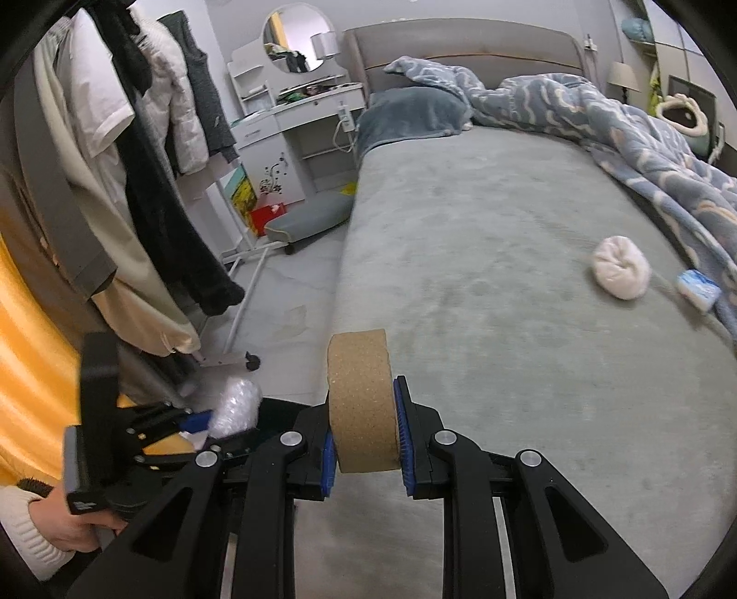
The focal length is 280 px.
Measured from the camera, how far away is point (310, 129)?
4.812 ft

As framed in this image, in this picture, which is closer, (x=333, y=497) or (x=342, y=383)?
(x=342, y=383)

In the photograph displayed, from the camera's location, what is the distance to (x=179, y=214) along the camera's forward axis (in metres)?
0.46

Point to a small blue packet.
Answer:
(698, 288)

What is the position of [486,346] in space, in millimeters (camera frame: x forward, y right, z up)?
(205, 92, -28)

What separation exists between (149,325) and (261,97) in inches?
61.90

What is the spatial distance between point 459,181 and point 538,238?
21.1 cm

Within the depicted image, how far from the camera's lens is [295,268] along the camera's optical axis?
1.19 metres

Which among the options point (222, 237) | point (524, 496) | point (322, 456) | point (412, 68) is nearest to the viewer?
point (524, 496)

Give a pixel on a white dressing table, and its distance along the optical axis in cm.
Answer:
(295,125), 125.1 cm

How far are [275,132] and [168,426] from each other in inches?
61.19

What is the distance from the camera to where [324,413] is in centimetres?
9.4

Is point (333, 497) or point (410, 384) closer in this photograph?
point (333, 497)

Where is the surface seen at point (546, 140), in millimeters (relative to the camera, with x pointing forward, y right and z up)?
(595, 526, 497)

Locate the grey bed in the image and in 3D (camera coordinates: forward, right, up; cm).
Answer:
[484, 277], at (26.0, 11.5, 3.3)

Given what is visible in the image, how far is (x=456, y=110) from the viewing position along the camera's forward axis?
0.75 m

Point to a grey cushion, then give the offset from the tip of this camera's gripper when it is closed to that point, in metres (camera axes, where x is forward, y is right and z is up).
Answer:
(309, 221), offset (1.146, -0.276, 0.454)

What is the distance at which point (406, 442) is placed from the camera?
0.262 feet

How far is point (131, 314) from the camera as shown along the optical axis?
1.508 feet

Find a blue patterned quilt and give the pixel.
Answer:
(622, 138)

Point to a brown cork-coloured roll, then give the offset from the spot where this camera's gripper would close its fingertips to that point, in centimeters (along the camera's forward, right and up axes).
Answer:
[362,396], offset (-4.2, -0.3, 0.9)

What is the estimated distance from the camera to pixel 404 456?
77 mm

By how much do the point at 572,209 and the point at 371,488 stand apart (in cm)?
42.8
